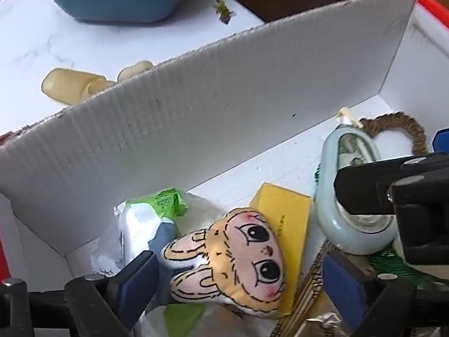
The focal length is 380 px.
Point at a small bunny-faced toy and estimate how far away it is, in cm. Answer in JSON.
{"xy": [229, 262], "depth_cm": 16.3}
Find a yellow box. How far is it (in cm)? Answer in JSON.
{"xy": [285, 208], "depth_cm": 20.9}
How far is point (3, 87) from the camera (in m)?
0.30
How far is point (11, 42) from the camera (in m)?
0.34
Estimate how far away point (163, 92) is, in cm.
17.4
